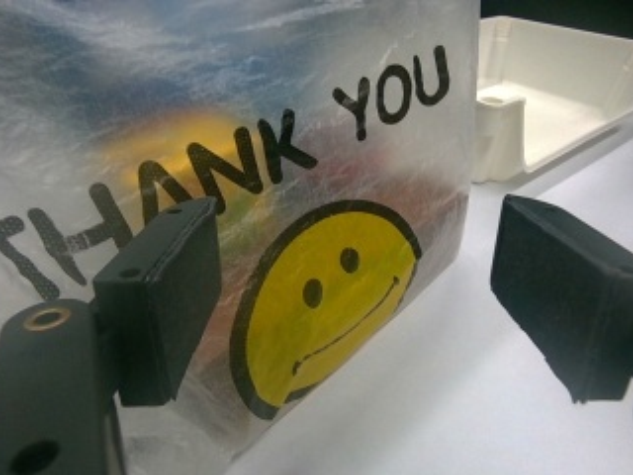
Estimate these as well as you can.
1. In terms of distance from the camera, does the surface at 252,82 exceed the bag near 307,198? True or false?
false
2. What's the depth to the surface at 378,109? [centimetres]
Close to 18.6 centimetres.
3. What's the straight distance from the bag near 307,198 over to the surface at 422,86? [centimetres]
They're about 8.3 centimetres apart.
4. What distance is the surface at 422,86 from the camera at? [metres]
That's 0.201 metres.
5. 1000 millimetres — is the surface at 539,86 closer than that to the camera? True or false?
true
